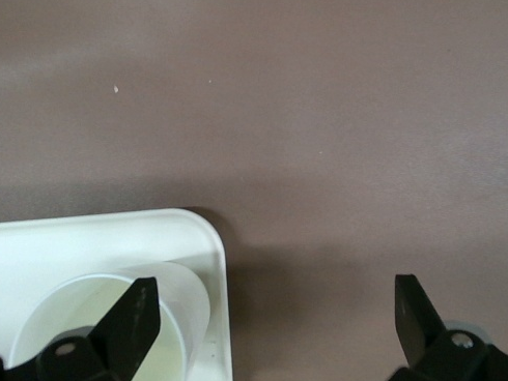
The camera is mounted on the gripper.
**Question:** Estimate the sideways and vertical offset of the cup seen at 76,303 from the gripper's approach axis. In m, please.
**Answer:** Left by 0.11 metres / down by 0.03 metres.

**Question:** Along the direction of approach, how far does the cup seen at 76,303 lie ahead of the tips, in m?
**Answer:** 0.05 metres.

